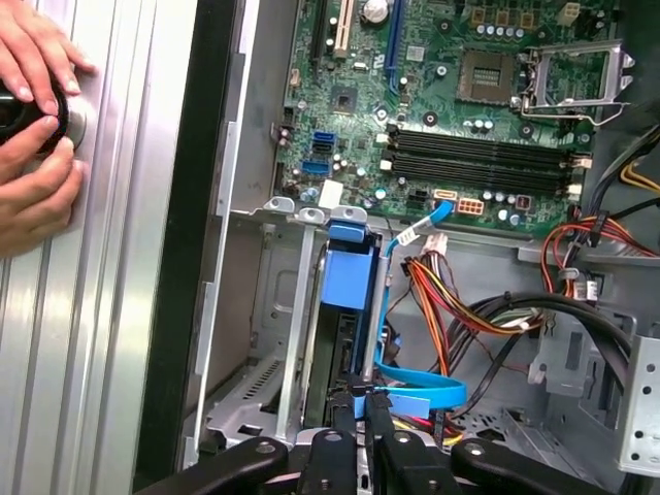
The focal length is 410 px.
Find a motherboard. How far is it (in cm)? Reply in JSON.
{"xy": [423, 102], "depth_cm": 33.4}
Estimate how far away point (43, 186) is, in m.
0.340
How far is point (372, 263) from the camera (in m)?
0.204
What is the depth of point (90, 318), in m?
0.386
